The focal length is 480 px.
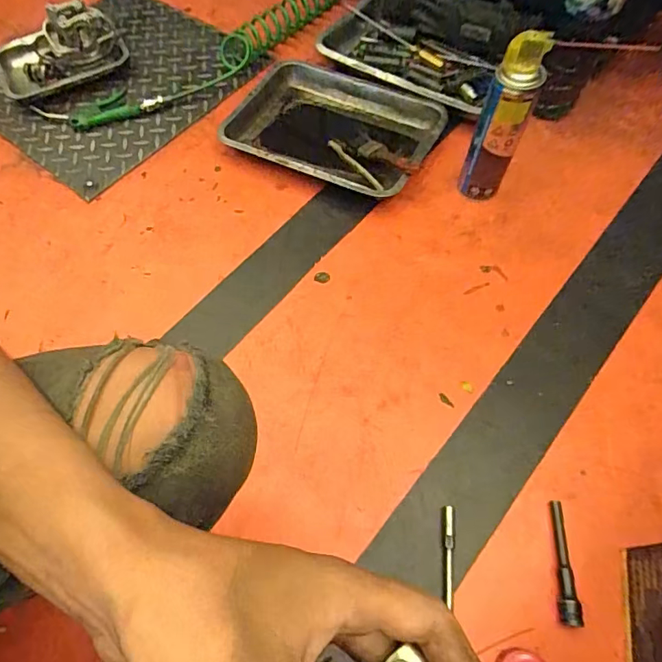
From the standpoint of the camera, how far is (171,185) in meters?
0.863

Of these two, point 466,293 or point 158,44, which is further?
point 158,44

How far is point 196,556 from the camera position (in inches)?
6.27

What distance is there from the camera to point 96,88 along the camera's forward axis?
0.976 m

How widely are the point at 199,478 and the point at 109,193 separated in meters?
0.760

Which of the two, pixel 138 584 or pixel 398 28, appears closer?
pixel 138 584

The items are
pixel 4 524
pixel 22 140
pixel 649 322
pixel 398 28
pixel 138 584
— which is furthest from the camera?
pixel 398 28

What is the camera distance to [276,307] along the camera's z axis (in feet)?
2.373

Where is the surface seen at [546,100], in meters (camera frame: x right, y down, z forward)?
(0.367, -0.400, 0.904)

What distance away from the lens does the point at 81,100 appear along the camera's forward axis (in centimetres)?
95.1

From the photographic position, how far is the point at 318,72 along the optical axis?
99.6cm

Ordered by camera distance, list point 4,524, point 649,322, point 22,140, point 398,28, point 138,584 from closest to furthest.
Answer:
1. point 138,584
2. point 4,524
3. point 649,322
4. point 22,140
5. point 398,28

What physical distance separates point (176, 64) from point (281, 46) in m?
0.238

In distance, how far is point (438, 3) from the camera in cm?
104.8

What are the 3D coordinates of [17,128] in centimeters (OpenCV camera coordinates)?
(-64.9, -41.8, 93.7)

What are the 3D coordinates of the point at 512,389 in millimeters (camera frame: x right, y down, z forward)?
(239, 80, 679)

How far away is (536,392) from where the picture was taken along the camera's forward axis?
675mm

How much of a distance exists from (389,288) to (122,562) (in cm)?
64.3

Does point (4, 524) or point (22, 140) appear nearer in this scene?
point (4, 524)

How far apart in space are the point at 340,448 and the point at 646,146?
79.7 centimetres

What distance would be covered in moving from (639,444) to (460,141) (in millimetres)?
565

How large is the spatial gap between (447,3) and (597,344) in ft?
2.563

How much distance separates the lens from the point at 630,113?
997mm
